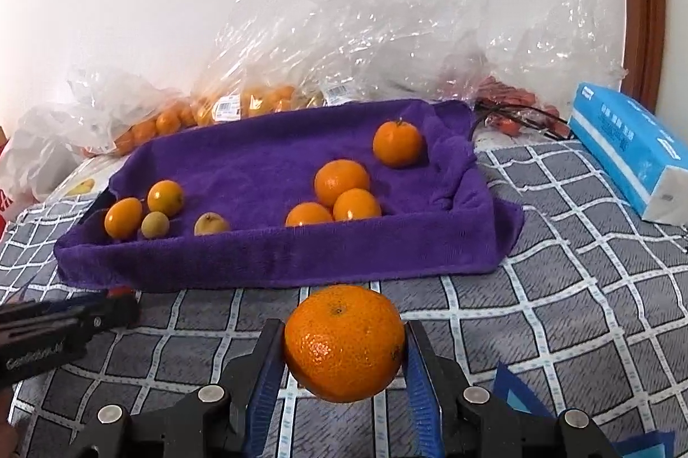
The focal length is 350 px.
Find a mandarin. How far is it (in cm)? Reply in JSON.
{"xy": [344, 343], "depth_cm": 10.1}
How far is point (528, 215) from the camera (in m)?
0.215
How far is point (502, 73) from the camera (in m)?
0.370
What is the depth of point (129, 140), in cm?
43.7
